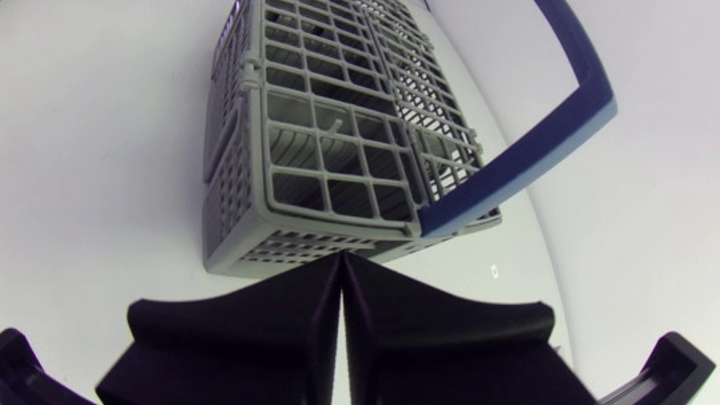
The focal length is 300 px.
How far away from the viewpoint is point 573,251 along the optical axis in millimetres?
502

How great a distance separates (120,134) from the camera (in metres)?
0.160

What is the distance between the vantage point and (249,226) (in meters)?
0.105

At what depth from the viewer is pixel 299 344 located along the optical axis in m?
0.038

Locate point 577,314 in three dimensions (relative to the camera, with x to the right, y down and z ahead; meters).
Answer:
(0.456, 0.244, 0.485)

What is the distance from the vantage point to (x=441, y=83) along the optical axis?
199mm

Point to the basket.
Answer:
(333, 128)

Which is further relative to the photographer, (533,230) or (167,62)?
(533,230)

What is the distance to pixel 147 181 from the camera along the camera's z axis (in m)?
0.164

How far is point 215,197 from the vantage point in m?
0.153

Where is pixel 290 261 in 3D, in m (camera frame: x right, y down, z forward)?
(-0.035, 0.030, 0.151)

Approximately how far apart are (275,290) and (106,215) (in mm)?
155

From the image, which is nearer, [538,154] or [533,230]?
[538,154]

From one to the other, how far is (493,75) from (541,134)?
658 millimetres

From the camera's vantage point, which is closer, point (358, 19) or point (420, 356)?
point (420, 356)

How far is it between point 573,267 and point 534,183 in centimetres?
19.9

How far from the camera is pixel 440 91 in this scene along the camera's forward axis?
19.1 cm

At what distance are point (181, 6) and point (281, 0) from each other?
19.5 cm
